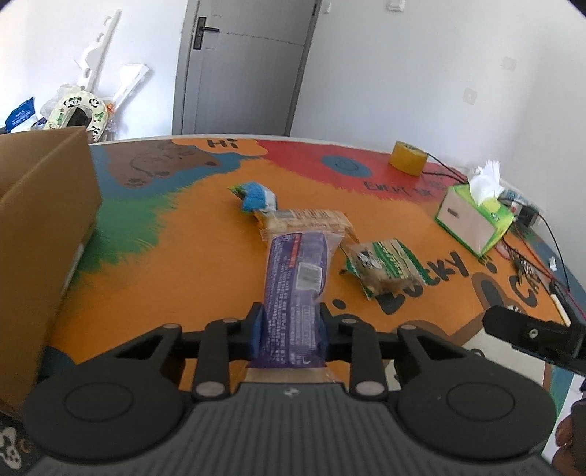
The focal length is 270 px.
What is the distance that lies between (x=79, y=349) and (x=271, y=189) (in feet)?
0.916

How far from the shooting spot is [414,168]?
524mm

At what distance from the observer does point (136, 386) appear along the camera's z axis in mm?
54

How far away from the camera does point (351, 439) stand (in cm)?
4.3

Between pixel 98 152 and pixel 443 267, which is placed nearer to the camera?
pixel 443 267

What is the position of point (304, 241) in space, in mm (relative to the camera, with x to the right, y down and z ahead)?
(8, -2, 167)

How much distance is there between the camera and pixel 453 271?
0.289 metres

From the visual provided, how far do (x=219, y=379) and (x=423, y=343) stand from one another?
0.236ft

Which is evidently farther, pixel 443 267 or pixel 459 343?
pixel 443 267

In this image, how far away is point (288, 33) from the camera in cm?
145.5

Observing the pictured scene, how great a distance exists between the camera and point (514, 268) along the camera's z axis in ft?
1.101

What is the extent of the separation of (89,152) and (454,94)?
3.418 ft

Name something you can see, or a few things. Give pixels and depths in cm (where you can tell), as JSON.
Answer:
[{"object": "purple snack pack", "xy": [295, 289], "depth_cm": 14.2}, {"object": "tan cracker pack", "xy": [308, 222], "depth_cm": 25.2}, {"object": "cardboard box", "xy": [48, 227]}, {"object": "green snack pack", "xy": [385, 269], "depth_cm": 22.7}, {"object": "table mat", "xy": [190, 256], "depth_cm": 22.2}]

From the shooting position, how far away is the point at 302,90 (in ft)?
5.627

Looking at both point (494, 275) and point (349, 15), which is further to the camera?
point (349, 15)

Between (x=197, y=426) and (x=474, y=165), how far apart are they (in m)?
0.975

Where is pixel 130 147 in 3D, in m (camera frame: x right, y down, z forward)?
(-0.265, -0.160, 0.374)

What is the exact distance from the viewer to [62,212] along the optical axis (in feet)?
0.456
